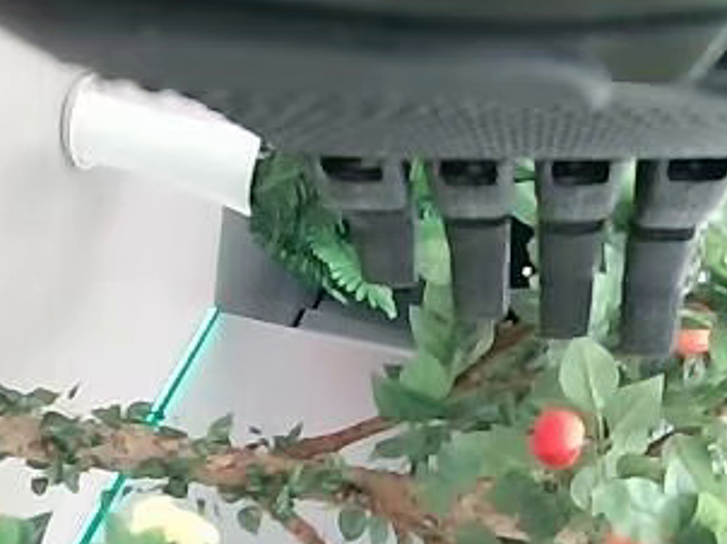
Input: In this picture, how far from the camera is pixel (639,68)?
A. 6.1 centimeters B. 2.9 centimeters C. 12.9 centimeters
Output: A
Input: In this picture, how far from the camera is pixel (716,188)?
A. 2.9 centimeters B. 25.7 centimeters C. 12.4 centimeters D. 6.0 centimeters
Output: C
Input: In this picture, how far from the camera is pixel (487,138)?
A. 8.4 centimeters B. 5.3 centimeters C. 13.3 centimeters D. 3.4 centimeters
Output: A
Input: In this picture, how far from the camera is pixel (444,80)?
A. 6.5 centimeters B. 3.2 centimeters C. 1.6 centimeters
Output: A
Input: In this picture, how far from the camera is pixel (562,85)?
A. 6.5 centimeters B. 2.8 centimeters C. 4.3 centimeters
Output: A
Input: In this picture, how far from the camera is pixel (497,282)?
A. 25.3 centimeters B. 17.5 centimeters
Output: B
